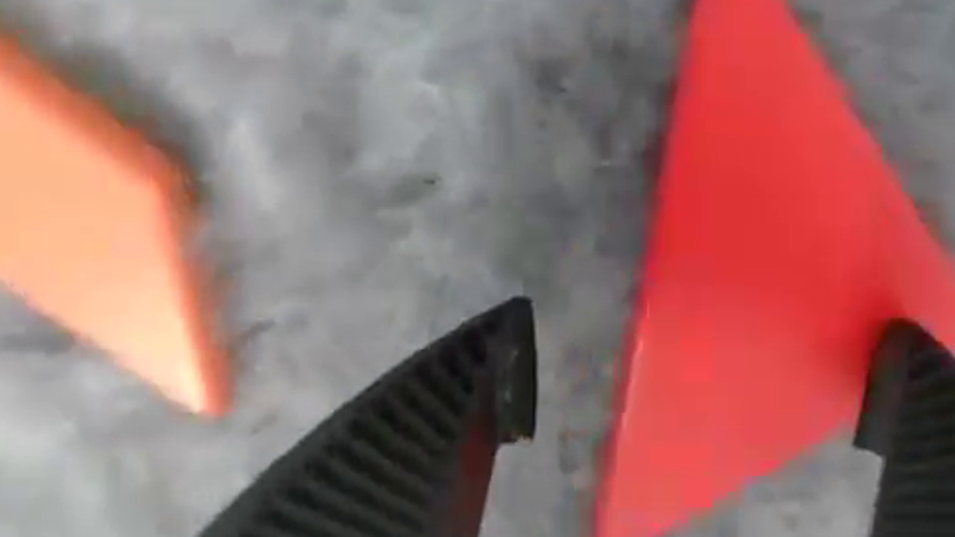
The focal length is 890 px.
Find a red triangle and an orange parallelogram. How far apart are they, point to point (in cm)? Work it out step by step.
Red triangle: at (776, 291), depth ≈ 12.1 cm
Orange parallelogram: at (95, 204), depth ≈ 11.5 cm
Gap across the image ≈ 9.0 cm
Depth gap = 12.1 − 11.5 = 0.6 cm
Total distance = √(gap across the image² + depth gap²) = √(9.0² + 0.6²) = 9.0 cm
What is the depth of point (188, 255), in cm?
12.0
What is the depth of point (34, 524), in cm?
14.1
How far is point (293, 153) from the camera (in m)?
0.12
